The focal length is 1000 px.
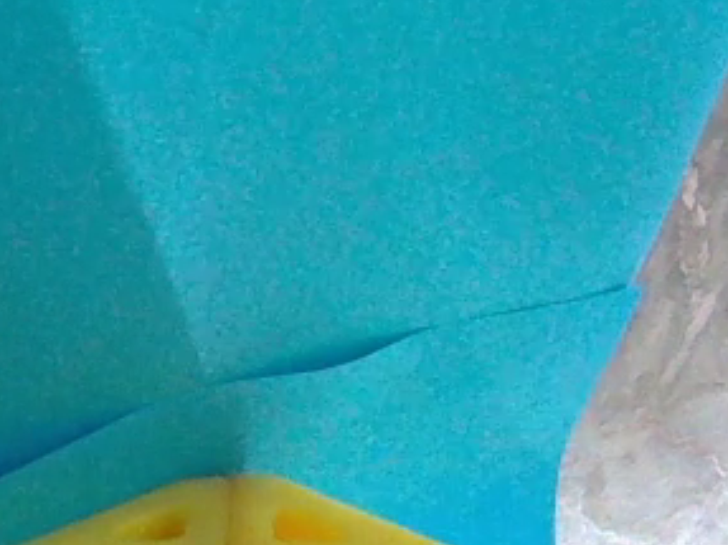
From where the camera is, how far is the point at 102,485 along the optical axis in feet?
0.263

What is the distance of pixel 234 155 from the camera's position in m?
0.073

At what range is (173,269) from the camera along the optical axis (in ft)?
0.243

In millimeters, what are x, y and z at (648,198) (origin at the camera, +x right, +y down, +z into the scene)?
(33, -9, 122)

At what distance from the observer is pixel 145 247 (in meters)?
0.071

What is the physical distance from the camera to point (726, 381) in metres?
0.182

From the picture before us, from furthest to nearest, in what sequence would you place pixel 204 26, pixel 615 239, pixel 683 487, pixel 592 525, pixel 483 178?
pixel 683 487, pixel 592 525, pixel 615 239, pixel 483 178, pixel 204 26

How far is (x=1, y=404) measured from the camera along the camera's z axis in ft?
0.225

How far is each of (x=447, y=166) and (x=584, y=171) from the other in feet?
0.077

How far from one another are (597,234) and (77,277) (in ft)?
0.223

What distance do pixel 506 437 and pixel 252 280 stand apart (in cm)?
5.6

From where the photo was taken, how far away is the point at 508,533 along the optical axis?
5.47 inches

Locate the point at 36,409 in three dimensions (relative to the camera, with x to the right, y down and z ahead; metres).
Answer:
(-0.024, 0.010, 0.071)

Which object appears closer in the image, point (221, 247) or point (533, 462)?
point (221, 247)

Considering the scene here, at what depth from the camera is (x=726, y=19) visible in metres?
0.113

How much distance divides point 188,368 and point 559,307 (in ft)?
0.177

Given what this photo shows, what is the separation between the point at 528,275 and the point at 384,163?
3.3 cm

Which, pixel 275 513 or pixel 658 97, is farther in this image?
pixel 658 97

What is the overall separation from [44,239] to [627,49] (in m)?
0.064

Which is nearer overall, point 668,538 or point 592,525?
point 592,525

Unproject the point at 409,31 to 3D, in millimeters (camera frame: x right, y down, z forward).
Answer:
(4, -19, 79)

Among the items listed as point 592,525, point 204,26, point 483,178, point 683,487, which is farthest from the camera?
point 683,487

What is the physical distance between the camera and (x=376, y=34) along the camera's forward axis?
7.6 centimetres
